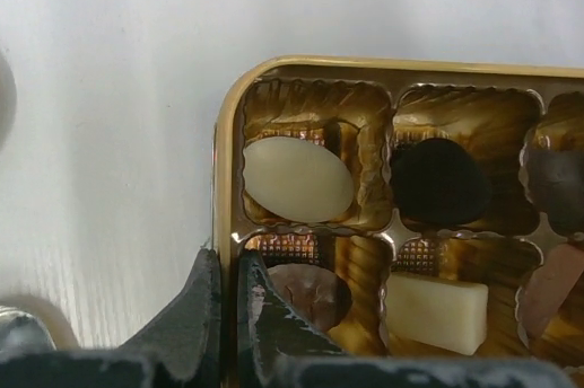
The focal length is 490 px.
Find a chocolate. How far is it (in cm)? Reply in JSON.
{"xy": [439, 181], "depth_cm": 16.0}
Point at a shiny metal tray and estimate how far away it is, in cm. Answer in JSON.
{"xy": [20, 326], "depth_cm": 19.5}
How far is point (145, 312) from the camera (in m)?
0.202
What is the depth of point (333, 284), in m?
0.161
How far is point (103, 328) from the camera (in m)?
0.200
